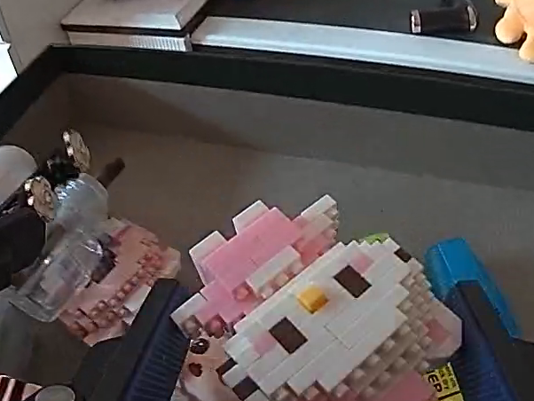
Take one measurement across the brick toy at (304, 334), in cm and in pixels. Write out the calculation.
Physical size ≈ 4.1 cm
Opposite edges: (230, 392), (410, 254)
Apparent size = √((410 − 230)² + (392 − 254)²) = 227 px
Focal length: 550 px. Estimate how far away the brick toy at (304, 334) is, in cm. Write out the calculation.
Distance from the camera = focal length × physical size / apparent size = 550 × 4.1 / 227 = 9.9 cm
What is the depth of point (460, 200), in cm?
24.3
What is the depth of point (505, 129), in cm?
22.8
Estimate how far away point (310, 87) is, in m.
0.243
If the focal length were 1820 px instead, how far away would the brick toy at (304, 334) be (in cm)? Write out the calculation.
Distance from the camera = focal length × physical size / apparent size = 1820 × 4.1 / 227 = 32.9 cm
